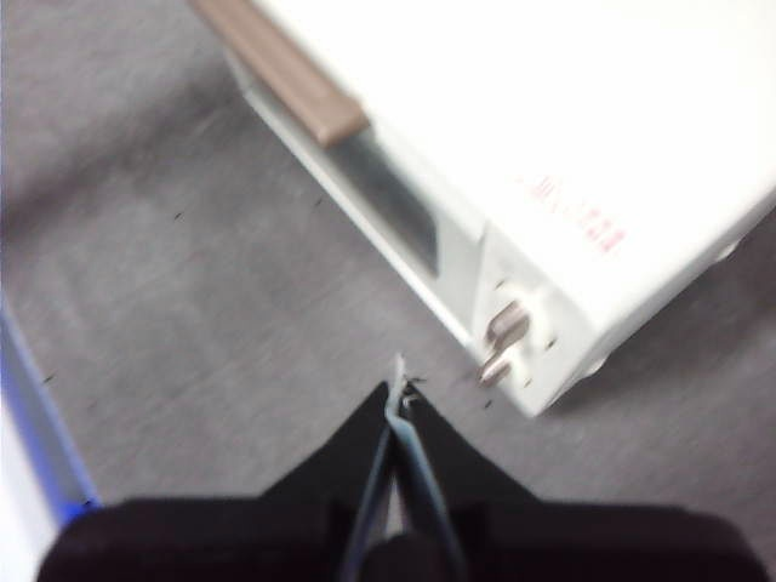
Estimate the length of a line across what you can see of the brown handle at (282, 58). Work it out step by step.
Physical size ≈ 2.4 cm
Edges: (262, 78), (296, 46)
Size in pixels = √((296 − 262)² + (78 − 46)²) = 47 px
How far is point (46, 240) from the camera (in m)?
0.466
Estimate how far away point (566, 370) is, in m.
0.253
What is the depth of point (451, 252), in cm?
28.5
